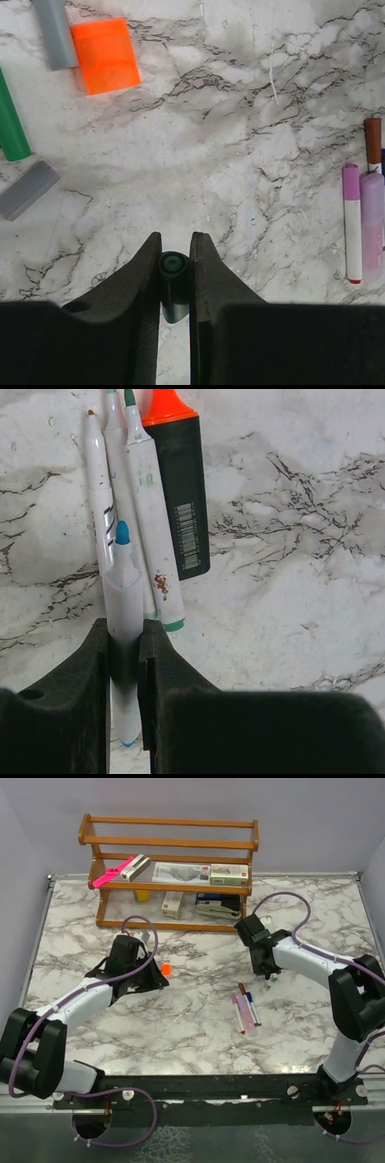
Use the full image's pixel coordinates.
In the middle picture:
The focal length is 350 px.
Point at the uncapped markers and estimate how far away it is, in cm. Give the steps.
Position in the image: (150, 492)
Edge pixels: (136, 512), (165, 507)
Apparent size = sqrt((165 - 136)**2 + (512 - 507)**2) = 29 px
Actual size ~ 1.3 cm
Distance from the camera = focal length * actual size / apparent size = 350 * 1.3 / 29 = 15.7 cm
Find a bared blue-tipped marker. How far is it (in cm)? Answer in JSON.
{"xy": [123, 581], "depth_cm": 11.4}
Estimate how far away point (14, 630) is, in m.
0.171
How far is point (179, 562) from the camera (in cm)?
17.0
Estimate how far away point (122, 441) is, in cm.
14.5
